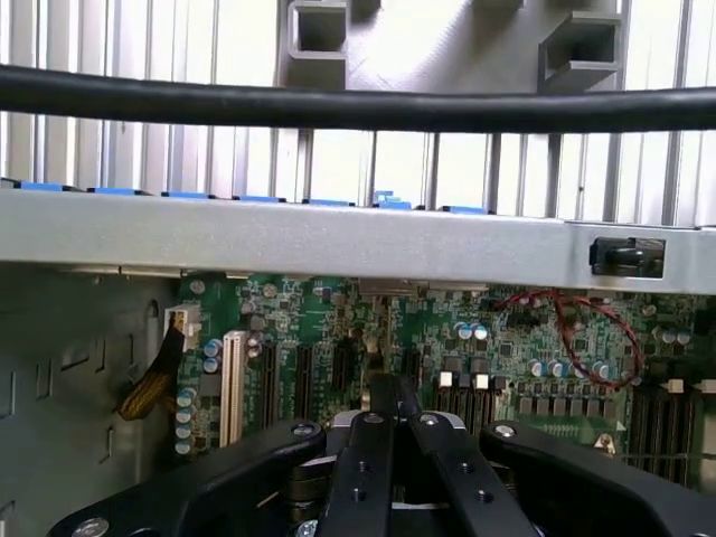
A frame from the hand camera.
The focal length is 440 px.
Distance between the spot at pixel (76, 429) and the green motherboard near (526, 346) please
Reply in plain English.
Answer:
I get 9.2 inches.
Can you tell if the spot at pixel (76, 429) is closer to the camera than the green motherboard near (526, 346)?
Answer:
Yes
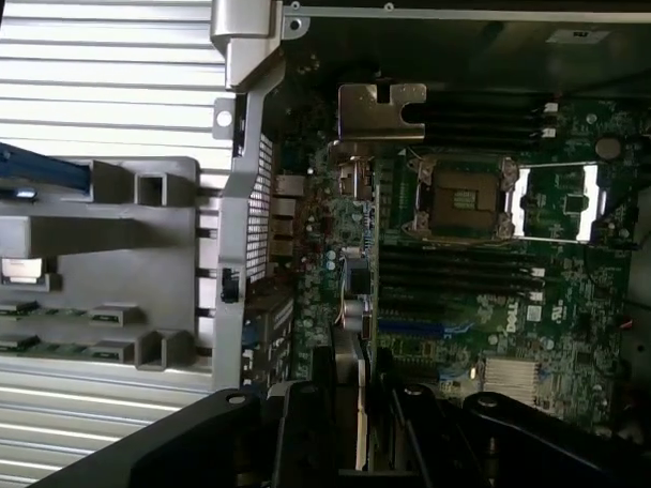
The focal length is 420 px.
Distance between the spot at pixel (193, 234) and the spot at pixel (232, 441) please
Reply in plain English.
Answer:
I get 13.4 inches.
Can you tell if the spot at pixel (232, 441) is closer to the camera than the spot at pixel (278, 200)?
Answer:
Yes
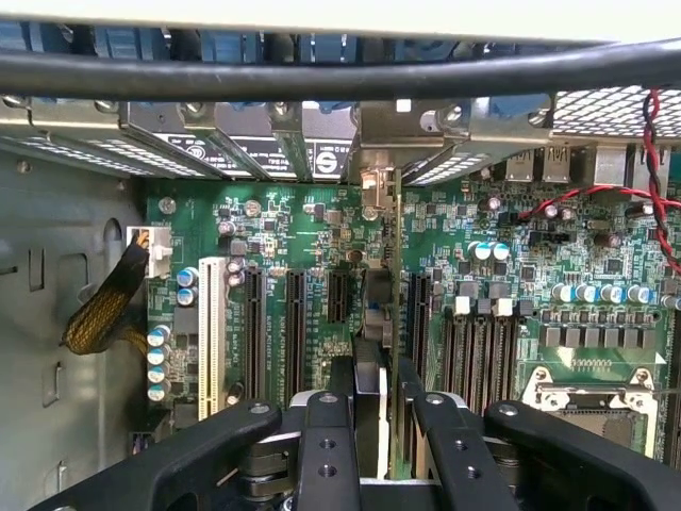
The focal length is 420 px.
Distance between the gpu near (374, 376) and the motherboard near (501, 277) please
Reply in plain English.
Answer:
I get 4.5 inches.
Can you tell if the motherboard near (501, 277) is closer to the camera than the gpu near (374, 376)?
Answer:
No
